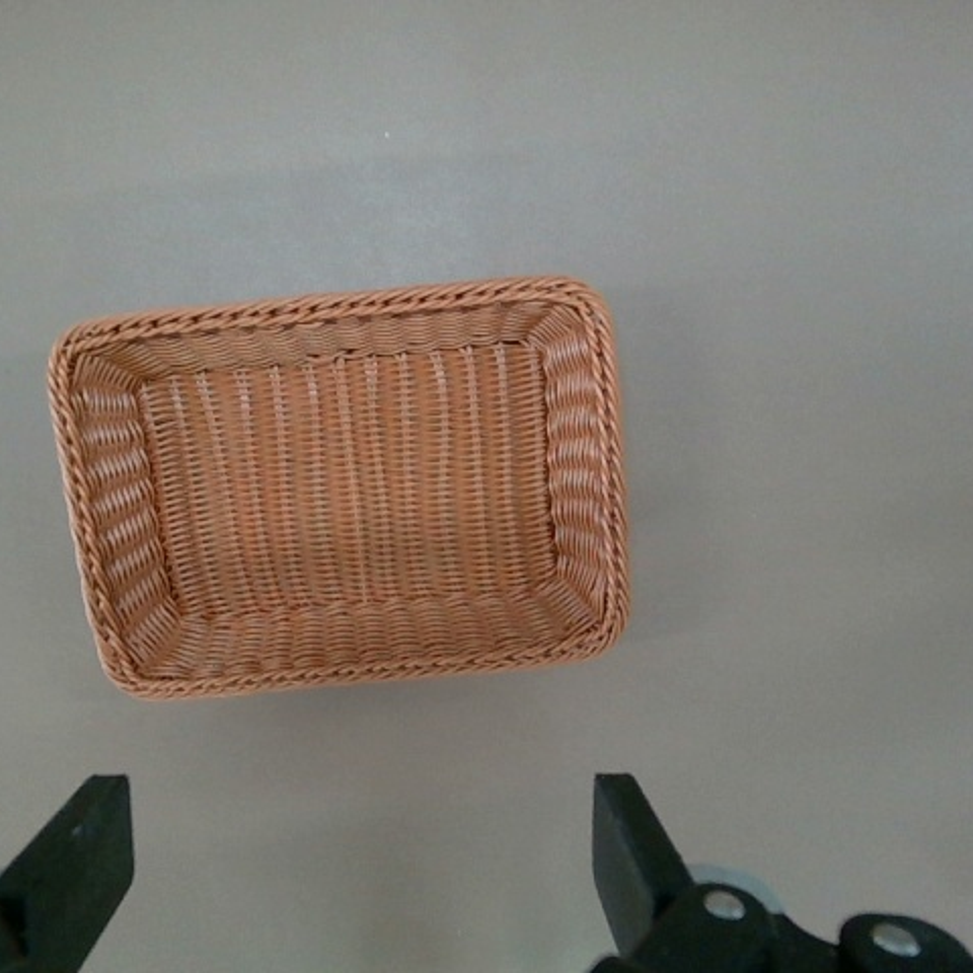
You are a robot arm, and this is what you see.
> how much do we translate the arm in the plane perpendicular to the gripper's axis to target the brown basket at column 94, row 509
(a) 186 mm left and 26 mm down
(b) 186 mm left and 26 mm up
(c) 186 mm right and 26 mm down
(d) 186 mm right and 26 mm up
(b) 186 mm left and 26 mm up
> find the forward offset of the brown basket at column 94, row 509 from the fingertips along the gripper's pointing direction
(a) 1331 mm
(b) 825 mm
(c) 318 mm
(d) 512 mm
(c) 318 mm
